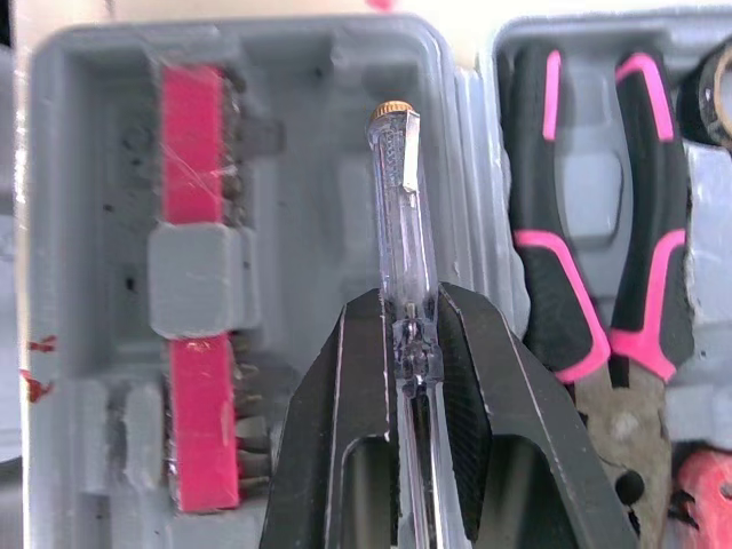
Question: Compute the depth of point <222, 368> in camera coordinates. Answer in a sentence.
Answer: Its depth is about 118mm.

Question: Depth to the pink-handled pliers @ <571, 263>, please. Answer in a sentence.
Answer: I'd say 126mm.

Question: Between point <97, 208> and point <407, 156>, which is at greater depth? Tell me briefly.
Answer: Probably point <97, 208>.

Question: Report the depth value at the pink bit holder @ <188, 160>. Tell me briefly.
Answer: 121mm, roughly.

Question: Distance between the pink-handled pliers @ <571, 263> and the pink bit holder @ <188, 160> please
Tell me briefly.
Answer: approx 110mm

